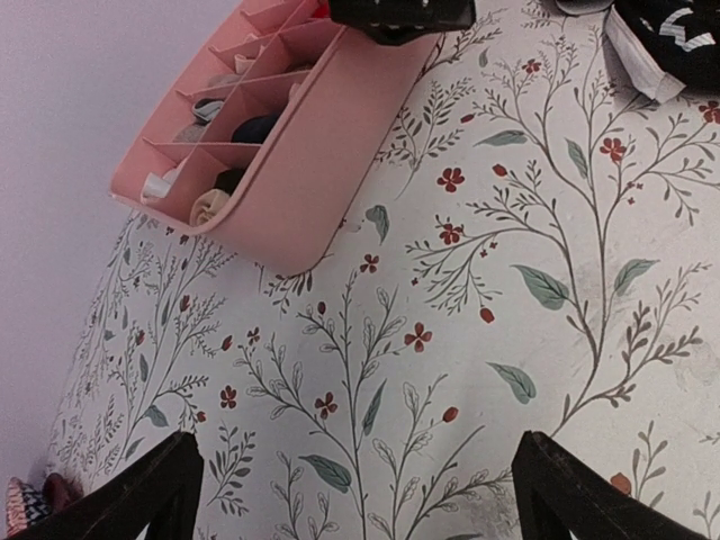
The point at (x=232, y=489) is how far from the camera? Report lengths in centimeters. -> Estimated at 20.5 centimeters.
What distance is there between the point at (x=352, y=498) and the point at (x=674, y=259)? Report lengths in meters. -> It comes to 0.193 meters.
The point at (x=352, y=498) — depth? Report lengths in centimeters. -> Looks like 16.8 centimeters.
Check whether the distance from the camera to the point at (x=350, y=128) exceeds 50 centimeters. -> no
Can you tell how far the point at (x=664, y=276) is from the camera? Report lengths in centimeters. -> Around 13.4 centimeters.
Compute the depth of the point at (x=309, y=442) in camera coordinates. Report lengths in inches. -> Roughly 7.6 inches.
